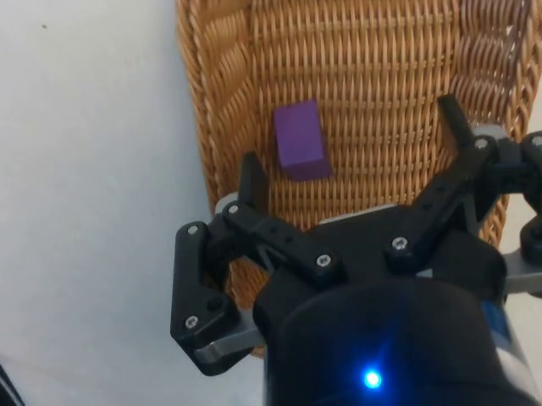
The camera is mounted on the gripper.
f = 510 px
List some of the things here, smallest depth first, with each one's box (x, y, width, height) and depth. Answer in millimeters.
- brown wicker basket: [178, 0, 364, 229]; 331 mm
- purple block: [274, 100, 58, 81]; 339 mm

